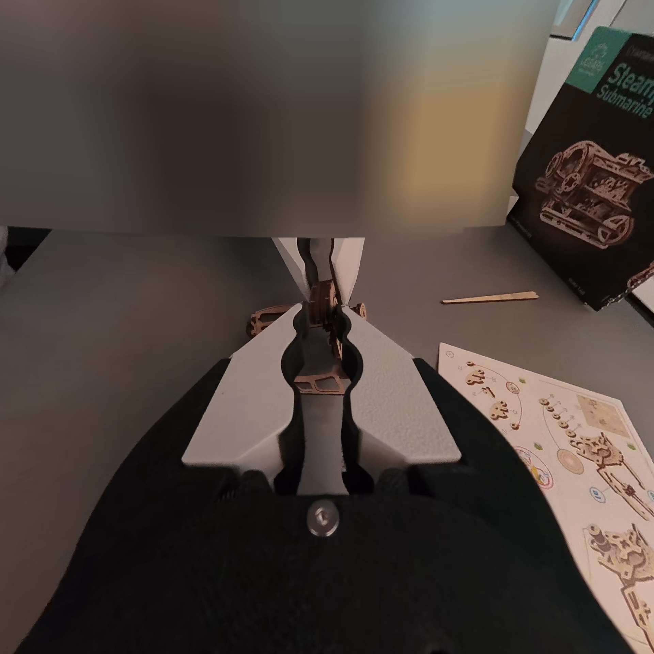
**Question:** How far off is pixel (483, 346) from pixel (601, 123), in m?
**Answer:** It comes to 0.24 meters.

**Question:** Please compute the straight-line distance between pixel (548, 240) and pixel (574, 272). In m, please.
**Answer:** Straight line: 0.05 meters.

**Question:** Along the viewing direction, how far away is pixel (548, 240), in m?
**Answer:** Depth: 0.31 meters.

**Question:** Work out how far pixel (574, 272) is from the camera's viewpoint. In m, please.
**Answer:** Around 0.28 meters.

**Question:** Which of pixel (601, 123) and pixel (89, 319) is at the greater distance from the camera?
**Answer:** Pixel (601, 123), I'd say.

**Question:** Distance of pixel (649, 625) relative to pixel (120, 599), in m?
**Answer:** That's roughly 0.22 meters.

